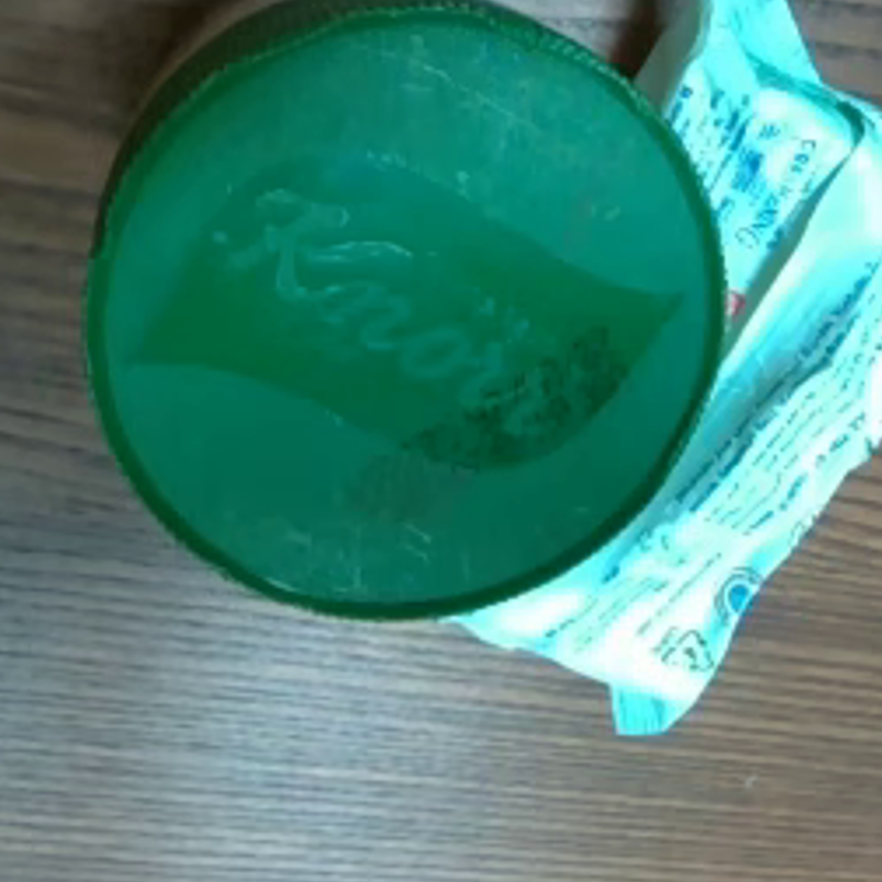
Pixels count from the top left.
Q1. At what distance from the camera does the teal packet near (866, 222) appear (inches)? Format: JSON
A1. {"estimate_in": 6.9}

Q2. At what distance from the camera does the green-lidded jar near (404, 288) appear (inches)? Format: JSON
A2. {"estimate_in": 4.4}

Q3. how far is it the green-lidded jar near (404, 288) to the teal packet near (866, 222)
I need it in inches. Format: JSON
A3. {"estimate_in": 3.6}

Q4. The green-lidded jar near (404, 288): how wide (inches)? Format: JSON
A4. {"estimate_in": 2.5}

